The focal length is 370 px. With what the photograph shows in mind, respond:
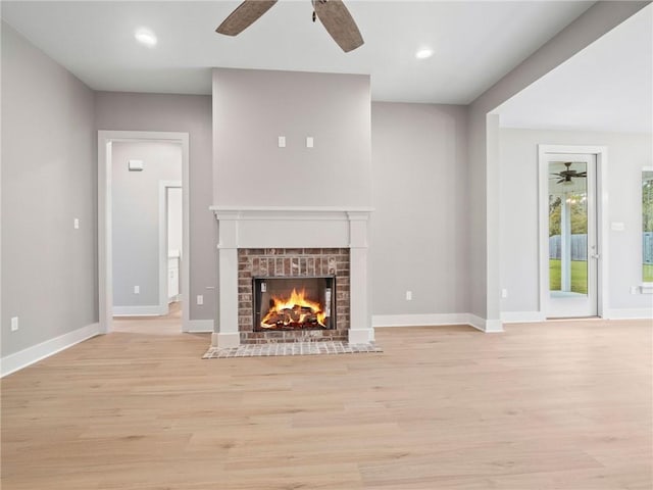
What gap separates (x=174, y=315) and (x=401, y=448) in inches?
176

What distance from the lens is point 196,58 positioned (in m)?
3.59

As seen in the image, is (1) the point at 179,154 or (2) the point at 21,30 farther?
(1) the point at 179,154

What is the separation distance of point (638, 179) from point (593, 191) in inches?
27.2

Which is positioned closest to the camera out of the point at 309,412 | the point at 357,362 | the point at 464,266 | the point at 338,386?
the point at 309,412

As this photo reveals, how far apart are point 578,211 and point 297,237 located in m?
4.10

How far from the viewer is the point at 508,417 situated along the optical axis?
221 centimetres

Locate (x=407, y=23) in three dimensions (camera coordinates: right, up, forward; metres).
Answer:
(0.66, 1.79, 3.04)

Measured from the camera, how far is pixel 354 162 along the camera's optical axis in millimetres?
3938

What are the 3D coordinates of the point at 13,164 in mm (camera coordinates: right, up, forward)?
(-2602, 667, 3111)

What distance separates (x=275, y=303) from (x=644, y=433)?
309 centimetres

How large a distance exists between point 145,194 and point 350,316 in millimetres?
3769

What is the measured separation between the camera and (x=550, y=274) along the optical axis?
510 cm

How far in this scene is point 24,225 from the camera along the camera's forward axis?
3.22 metres

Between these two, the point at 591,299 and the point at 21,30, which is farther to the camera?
the point at 591,299

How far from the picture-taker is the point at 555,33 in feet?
10.3

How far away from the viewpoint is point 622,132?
17.3 feet

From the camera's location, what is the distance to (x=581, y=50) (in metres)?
2.94

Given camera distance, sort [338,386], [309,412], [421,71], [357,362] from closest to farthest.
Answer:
[309,412] < [338,386] < [357,362] < [421,71]

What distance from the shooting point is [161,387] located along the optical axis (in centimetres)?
273

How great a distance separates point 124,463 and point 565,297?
5.47 metres

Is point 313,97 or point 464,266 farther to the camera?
point 464,266

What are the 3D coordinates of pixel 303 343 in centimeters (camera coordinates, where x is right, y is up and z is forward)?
(-23, -101, 383)
